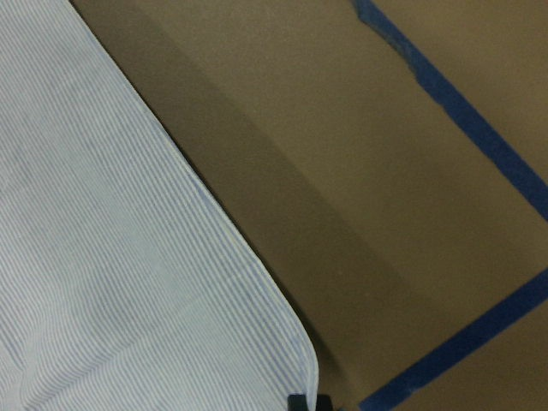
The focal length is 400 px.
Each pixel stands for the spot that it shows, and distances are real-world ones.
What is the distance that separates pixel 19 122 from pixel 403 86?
20.0 centimetres

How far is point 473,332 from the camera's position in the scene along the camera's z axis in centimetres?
16.6

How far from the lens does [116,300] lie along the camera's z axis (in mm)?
187

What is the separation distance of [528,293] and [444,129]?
76 mm

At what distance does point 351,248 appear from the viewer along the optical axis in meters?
0.179

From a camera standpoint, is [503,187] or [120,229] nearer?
[503,187]

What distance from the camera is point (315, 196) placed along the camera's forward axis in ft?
0.602

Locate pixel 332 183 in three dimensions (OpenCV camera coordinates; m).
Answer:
(0.026, -0.009, 0.182)

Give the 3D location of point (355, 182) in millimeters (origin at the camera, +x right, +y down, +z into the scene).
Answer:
(37, -10, 180)

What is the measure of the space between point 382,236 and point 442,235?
0.082 feet

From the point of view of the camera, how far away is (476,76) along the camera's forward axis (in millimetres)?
171

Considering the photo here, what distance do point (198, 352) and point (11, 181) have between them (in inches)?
5.44

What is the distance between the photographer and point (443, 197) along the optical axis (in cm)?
17.1

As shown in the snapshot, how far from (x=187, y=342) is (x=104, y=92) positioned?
0.132m

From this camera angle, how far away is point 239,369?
0.169 metres

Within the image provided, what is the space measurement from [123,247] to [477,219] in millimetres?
161

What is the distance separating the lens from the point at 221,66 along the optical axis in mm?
197

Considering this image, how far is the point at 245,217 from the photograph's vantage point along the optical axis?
7.48 inches

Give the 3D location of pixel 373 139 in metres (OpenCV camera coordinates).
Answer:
(0.045, -0.029, 0.179)

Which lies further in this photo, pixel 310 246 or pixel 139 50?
pixel 139 50
